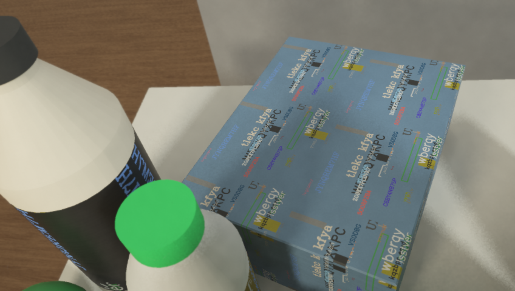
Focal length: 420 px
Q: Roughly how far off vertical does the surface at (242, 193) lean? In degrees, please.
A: 90
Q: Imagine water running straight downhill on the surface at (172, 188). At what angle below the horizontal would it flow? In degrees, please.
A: 0
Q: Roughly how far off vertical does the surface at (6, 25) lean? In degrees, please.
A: 90
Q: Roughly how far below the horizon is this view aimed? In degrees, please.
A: 47
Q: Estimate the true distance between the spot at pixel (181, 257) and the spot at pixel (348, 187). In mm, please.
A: 106
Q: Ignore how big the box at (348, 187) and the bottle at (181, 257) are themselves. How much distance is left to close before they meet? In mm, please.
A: 10
